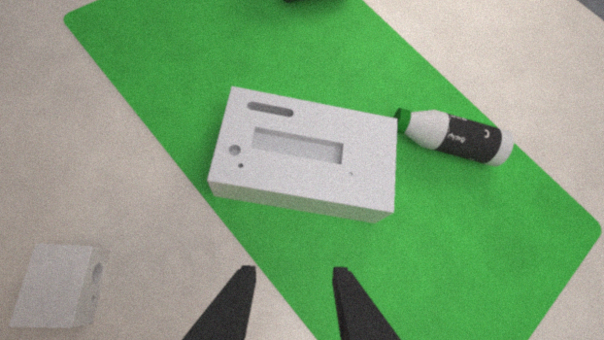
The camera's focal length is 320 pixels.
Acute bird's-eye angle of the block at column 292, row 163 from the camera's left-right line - 8°
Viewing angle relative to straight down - 22°
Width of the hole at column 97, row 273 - 19 mm
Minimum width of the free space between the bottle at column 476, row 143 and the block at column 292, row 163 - 10 mm
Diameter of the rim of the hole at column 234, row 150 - 12 mm
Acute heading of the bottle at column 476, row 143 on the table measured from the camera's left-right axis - 13°
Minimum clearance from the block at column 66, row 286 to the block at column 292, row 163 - 115 mm
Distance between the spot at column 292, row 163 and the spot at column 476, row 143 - 224 mm
